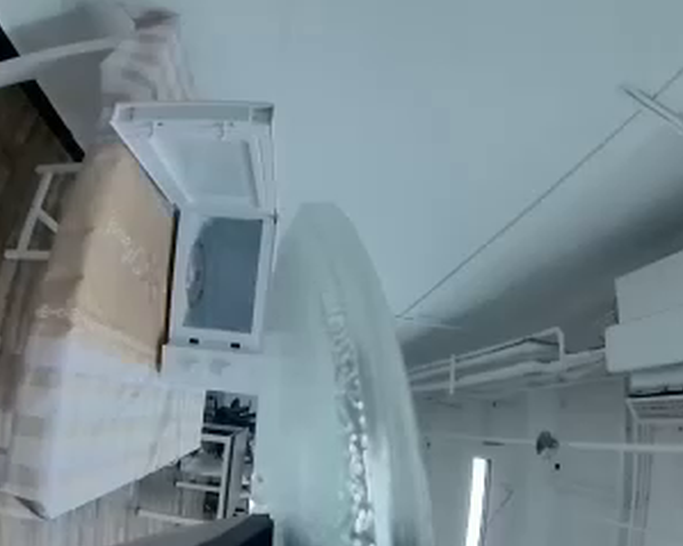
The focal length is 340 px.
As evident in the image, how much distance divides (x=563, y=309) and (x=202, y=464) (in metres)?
3.625

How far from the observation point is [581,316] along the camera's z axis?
2422 mm

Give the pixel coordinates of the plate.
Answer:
[343, 467]

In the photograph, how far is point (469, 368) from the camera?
118.72 inches

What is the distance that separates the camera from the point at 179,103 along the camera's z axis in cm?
45.8

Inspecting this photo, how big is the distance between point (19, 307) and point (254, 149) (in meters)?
1.189

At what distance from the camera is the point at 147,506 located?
83.85 inches

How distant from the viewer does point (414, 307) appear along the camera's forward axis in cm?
289.6

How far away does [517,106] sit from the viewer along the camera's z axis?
3.580 ft

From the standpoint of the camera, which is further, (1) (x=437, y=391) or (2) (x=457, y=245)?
(1) (x=437, y=391)

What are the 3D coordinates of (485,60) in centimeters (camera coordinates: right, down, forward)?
(41.8, -61.8, 94.9)

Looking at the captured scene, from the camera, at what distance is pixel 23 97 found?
3.086 feet

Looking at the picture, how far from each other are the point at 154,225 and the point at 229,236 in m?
0.198

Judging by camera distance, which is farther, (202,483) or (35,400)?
(202,483)

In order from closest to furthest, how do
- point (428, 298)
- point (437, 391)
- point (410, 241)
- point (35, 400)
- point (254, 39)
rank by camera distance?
point (35, 400) < point (254, 39) < point (410, 241) < point (428, 298) < point (437, 391)

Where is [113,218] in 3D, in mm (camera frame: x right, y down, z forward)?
(-353, -102, 484)

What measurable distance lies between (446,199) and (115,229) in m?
1.405

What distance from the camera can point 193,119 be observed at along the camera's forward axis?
453 millimetres
